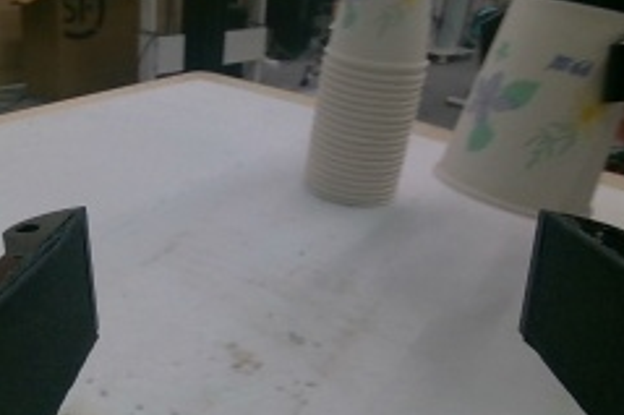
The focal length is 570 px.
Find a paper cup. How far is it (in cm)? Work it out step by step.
Location: (526, 155)
Edges: (506, 207), (574, 4)
Size in pixels = √((574 - 506)² + (207 - 4)²) = 214 px
True size ≈ 8.0 cm
Depth = focal length × true size / size in pixels = 570 × 8.0 / 214 = 21.3 cm
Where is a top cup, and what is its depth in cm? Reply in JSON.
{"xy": [382, 16], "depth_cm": 35.9}
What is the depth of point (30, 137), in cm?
47.0
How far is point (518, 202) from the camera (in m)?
0.230
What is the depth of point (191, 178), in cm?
43.0
